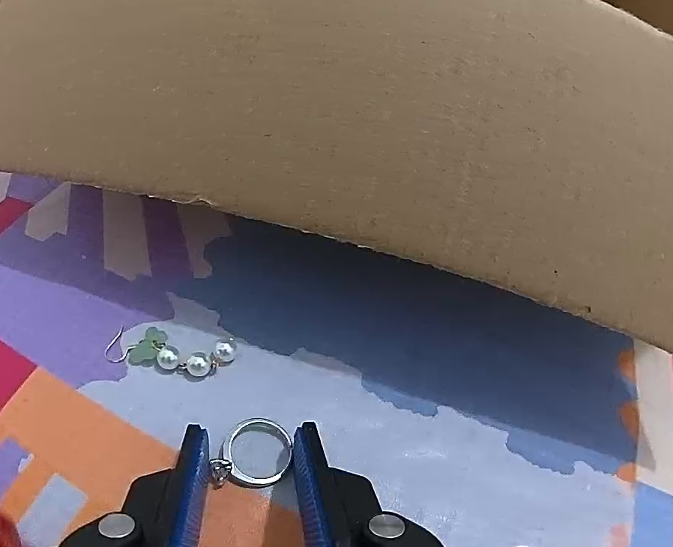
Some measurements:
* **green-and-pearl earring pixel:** (198, 365)
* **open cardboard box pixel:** (378, 128)
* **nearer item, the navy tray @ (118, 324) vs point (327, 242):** Navy tray not found.
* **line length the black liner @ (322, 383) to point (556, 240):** No black liner in this image.
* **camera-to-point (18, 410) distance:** 10.9 cm.
